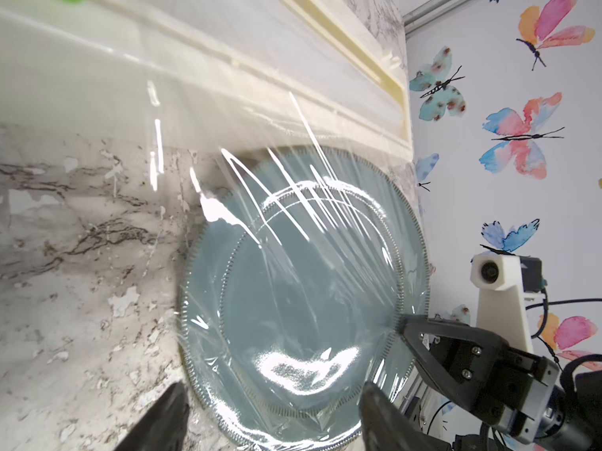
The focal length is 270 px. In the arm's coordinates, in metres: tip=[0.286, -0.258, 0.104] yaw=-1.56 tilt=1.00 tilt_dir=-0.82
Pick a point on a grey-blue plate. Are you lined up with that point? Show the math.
Grey-blue plate: pixel (301, 289)
Where the gripper would land if lowered vertically: (152, 350)
Gap right in the image ≈ 0.083 m
Gap up in the image ≈ 0.031 m
Image right, in the arm's axes = (cos(yaw), sin(yaw)) = (cos(-1.56), sin(-1.56)) = (0.011, -1.000)
Image up, in the arm's axes = (-sin(yaw), cos(yaw)) = (1.000, 0.011)
Move = gap right × image right + gap up × image up = 0.083 × (0.011, -1.000) + 0.031 × (1.000, 0.011) = (0.032, -0.083) m
Goal = tip + move = (0.286, -0.258) + (0.032, -0.083) = (0.318, -0.341) m
Distance to move = √(0.032² + (-0.083)²) = 0.089 m
Lined up (within 0.02 m)? 0.089 ≥ 0.02, so no
